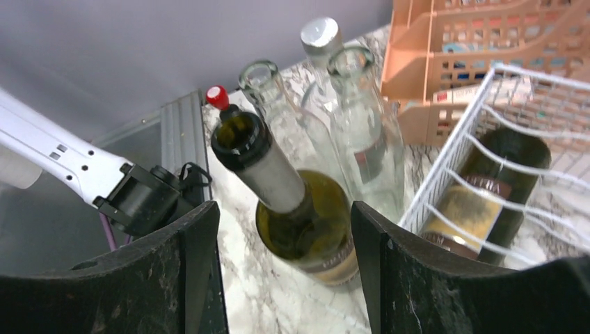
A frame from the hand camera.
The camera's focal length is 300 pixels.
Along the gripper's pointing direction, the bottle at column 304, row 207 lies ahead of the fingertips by 0.9 inches.
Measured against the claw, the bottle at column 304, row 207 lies right.
